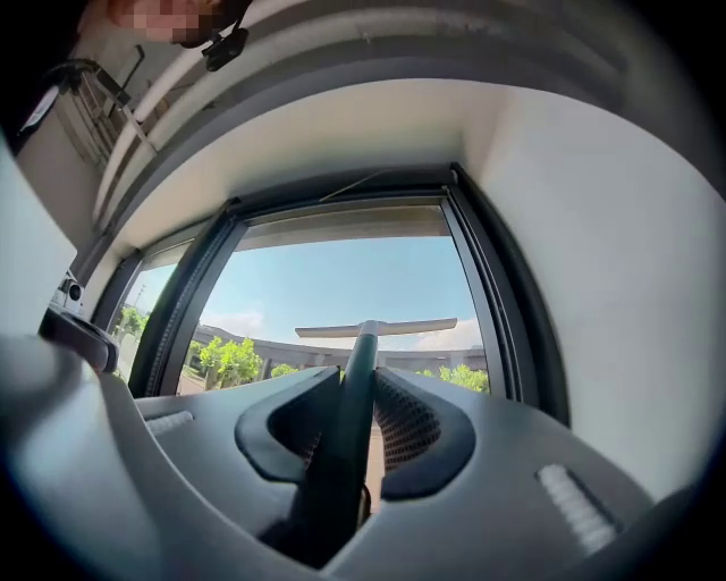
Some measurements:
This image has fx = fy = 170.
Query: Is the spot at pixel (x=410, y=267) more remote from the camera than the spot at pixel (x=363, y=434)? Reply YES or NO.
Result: YES
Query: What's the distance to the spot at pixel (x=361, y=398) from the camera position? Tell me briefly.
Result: I'd say 9.0 centimeters.
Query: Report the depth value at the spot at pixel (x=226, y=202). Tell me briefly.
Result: 60.4 centimeters from the camera.
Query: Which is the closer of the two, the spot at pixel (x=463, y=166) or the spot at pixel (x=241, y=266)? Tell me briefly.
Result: Pretty sure it's the spot at pixel (x=463, y=166).
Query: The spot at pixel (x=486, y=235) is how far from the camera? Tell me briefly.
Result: The depth is 29.8 centimeters.
